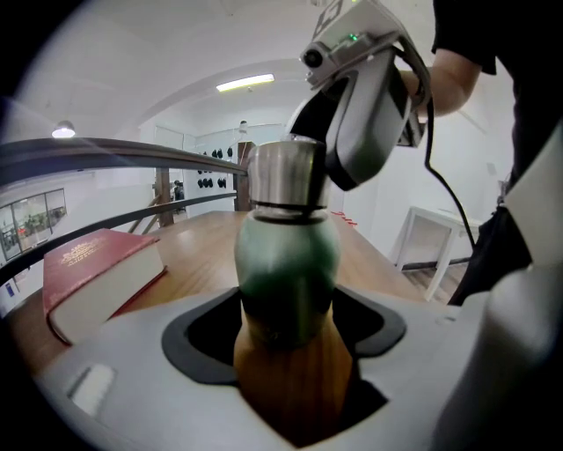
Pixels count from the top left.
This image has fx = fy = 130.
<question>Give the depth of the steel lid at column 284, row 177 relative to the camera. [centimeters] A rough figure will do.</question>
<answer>About 7 centimeters.</answer>
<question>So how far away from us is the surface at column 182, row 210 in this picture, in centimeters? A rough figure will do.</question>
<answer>About 323 centimeters.</answer>
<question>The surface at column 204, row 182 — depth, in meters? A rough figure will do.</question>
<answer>About 3.19 meters.</answer>
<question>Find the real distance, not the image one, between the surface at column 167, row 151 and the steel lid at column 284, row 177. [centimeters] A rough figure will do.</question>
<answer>About 59 centimeters.</answer>
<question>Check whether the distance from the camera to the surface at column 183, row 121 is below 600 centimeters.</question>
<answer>Yes.</answer>
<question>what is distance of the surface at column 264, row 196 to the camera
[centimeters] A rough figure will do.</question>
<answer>About 8 centimeters.</answer>
